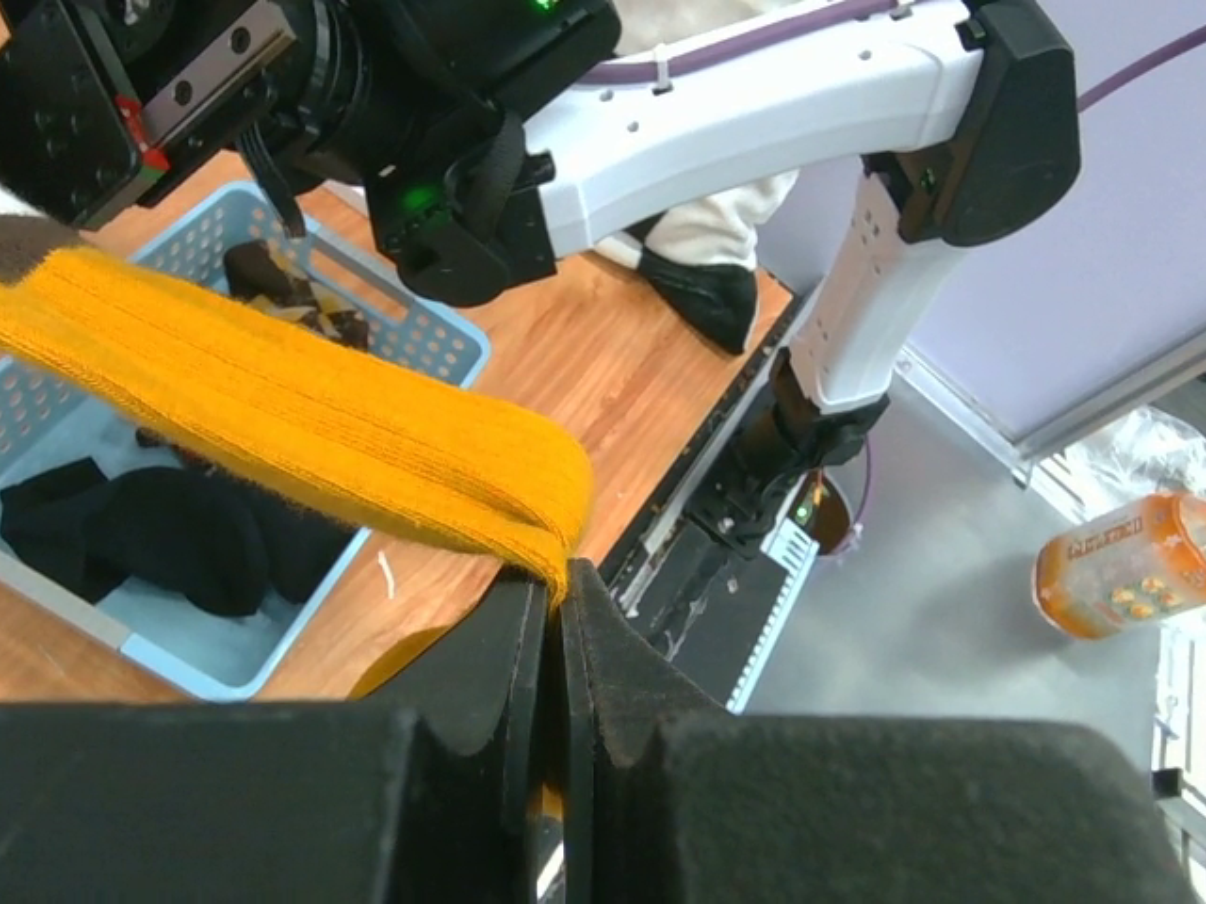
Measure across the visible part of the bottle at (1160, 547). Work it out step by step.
Physical size ≈ 10.0 cm
Endpoints: (1144, 498), (1182, 611)
Apparent size = √((1182 − 1144)² + (611 − 498)²) = 119 px
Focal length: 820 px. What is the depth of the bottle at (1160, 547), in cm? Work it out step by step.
Distance = focal length × physical size ÷ apparent size = 820 × 10.0 ÷ 119 = 68.9 cm
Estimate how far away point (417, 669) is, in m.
0.087
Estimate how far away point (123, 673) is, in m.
0.448
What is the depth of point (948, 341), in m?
0.892
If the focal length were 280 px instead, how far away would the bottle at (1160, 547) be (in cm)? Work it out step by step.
Distance = focal length × physical size ÷ apparent size = 280 × 10.0 ÷ 119 = 23.5 cm
